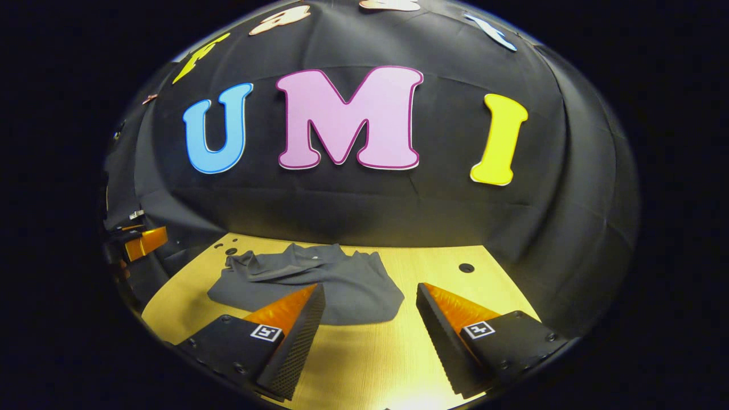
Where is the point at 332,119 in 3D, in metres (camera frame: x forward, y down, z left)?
(0.380, -0.243, 0.077)

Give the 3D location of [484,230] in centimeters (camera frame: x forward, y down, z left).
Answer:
(56.6, 8.6, -43.4)

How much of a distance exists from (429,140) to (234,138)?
0.535 metres

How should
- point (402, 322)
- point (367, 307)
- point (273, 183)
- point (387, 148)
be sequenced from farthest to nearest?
point (273, 183) > point (387, 148) > point (367, 307) > point (402, 322)

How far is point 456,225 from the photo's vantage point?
1.823ft

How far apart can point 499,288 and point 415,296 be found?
0.259 metres

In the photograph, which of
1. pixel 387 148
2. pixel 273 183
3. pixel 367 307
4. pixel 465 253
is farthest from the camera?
pixel 465 253

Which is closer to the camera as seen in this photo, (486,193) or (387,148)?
(387,148)

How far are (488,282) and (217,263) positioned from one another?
0.911 metres

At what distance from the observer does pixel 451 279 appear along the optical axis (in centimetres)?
44.8

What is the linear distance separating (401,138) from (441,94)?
0.178 m

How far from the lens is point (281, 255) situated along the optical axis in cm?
56.0

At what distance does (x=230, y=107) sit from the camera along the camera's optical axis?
13.17 inches

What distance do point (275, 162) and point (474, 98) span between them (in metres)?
0.576

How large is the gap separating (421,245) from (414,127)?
0.440 metres

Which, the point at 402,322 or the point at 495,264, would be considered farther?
the point at 495,264

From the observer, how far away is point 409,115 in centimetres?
37.5

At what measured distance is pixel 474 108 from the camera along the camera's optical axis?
349mm

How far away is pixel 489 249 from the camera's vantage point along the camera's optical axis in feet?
1.987

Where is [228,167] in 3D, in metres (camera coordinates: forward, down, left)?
(0.437, -0.150, 0.427)

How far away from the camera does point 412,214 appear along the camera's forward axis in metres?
0.537

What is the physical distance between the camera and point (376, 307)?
37.1 centimetres
